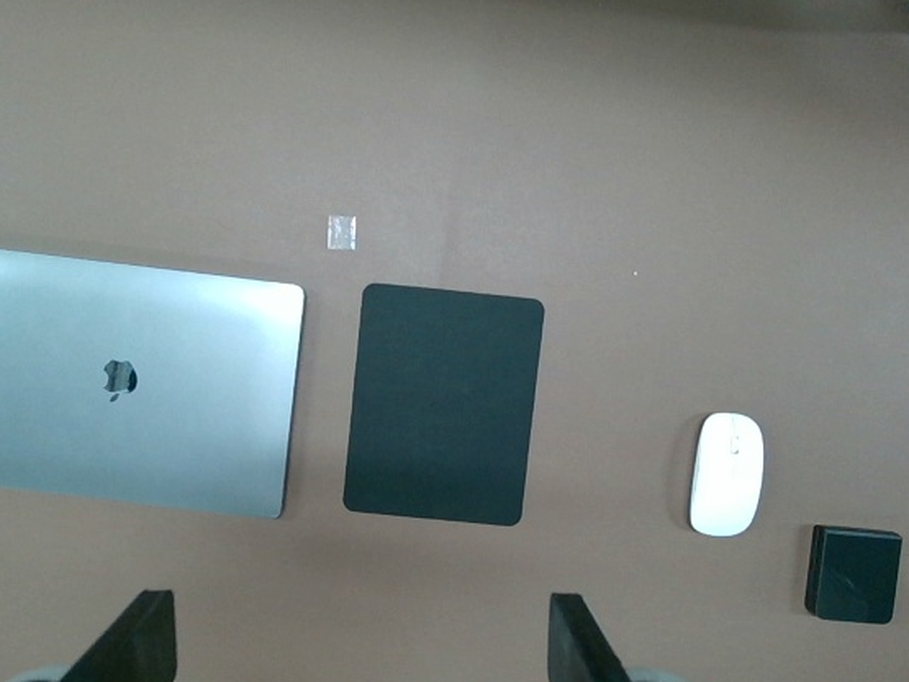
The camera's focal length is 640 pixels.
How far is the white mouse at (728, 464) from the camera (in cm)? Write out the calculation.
Actual size ~ 11.0 cm
Edge pixels: (721, 534), (734, 414)
Apparent size = sqrt((734 - 721)**2 + (534 - 414)**2) = 121 px
Distance = focal length * actual size / apparent size = 640 * 11.0 / 121 = 58.2 cm
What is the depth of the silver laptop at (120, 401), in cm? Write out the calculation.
Actual size ~ 20.8 cm
Edge pixels: (109, 497), (136, 266)
Apparent size = sqrt((136 - 109)**2 + (497 - 266)**2) = 233 px
Distance = focal length * actual size / apparent size = 640 * 20.8 / 233 = 57.1 cm
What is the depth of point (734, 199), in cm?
56.4
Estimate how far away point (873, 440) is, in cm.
58.1
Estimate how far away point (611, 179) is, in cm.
56.2
